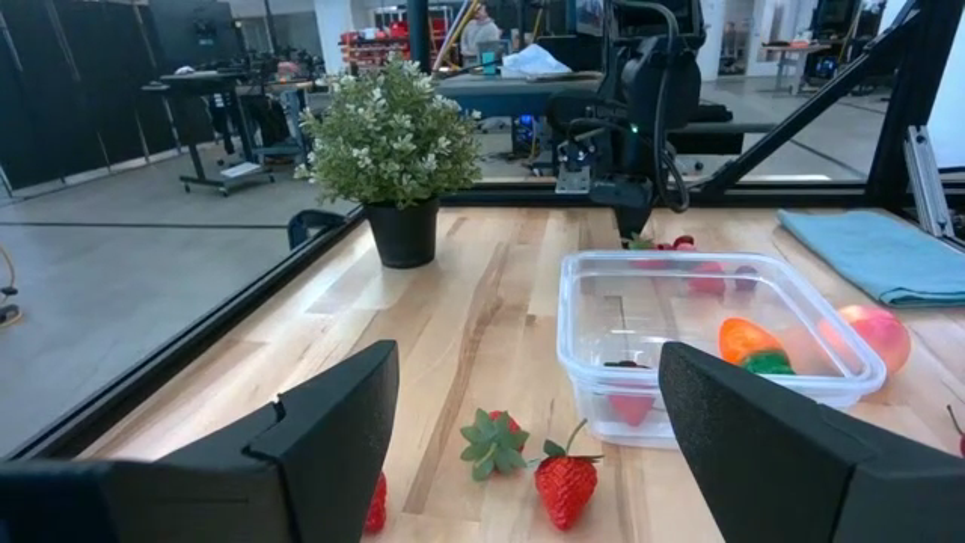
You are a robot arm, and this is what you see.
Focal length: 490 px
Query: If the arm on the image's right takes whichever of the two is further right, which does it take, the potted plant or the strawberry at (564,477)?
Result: the strawberry
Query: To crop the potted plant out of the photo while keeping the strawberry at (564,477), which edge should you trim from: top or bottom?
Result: top
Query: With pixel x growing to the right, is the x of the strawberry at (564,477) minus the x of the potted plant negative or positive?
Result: positive
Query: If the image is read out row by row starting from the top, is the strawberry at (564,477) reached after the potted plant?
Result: yes
